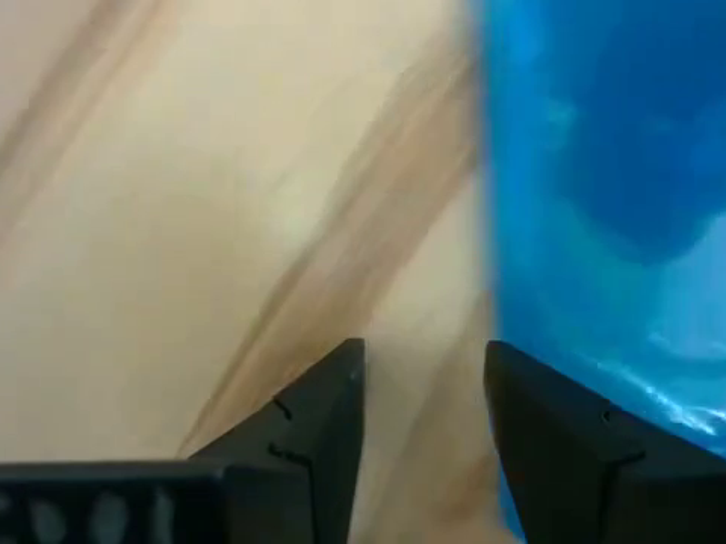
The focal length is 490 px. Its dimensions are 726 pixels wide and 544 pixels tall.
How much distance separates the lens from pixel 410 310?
132 millimetres

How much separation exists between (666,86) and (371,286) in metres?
0.09

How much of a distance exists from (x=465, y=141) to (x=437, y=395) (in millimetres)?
70

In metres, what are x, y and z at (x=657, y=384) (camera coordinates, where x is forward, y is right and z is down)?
(0.130, 0.081, 0.031)

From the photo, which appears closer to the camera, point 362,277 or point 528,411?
point 528,411

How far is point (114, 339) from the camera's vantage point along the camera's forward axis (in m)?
0.11

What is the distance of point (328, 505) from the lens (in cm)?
6.9

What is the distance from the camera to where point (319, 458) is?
0.06 m

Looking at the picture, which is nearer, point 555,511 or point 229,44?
point 555,511

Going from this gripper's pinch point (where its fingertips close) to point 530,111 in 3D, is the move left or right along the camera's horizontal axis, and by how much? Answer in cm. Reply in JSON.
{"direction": "right", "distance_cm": 2.8}

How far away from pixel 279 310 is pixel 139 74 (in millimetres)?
62

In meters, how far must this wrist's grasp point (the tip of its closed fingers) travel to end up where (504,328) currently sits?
0.03

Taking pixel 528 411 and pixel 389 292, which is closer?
pixel 528 411

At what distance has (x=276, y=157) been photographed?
0.12 m

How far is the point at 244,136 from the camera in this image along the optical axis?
0.389 feet

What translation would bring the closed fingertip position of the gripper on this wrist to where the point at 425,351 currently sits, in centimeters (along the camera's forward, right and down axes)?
(2.4, 0.2, 0.1)

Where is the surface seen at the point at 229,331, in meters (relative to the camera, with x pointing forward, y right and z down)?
(0.117, -0.032, 0.014)

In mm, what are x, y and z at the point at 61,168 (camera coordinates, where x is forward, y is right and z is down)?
(105, -64, -22)

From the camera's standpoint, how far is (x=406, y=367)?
0.431 ft

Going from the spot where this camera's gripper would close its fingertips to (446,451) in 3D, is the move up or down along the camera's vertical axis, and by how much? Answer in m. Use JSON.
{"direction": "down", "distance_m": 0.030}

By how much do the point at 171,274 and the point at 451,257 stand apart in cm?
7.1

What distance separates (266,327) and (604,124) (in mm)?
100

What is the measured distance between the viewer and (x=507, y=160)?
0.13 meters

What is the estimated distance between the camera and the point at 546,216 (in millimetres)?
127
